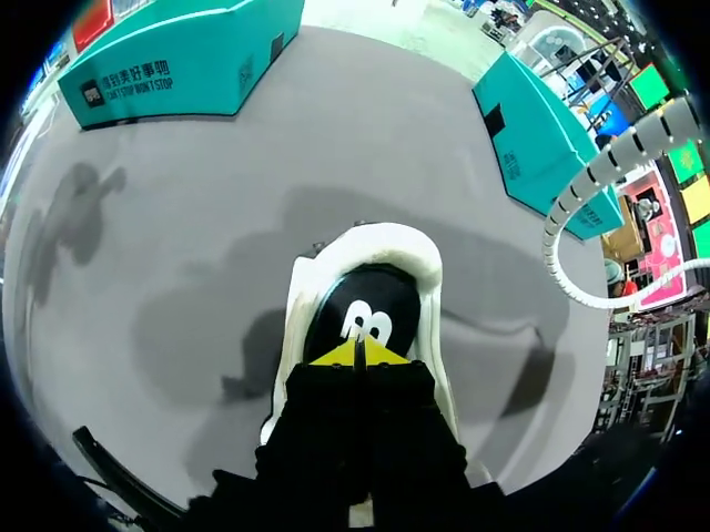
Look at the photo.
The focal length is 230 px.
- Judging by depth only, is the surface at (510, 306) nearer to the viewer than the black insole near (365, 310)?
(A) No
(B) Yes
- (A) No
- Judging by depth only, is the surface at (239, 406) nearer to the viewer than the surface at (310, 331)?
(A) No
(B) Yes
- (A) No
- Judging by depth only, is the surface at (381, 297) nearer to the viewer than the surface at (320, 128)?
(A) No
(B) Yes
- (B) Yes
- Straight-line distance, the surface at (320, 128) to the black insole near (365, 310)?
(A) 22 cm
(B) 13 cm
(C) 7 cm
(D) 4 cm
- (A) 22 cm
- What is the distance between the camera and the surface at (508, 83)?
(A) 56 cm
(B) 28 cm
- (B) 28 cm
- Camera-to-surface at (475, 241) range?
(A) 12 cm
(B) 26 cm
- (B) 26 cm
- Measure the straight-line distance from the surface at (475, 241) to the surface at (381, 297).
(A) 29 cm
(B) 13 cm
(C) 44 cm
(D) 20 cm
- (D) 20 cm
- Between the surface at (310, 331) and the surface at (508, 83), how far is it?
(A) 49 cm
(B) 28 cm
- (A) 49 cm
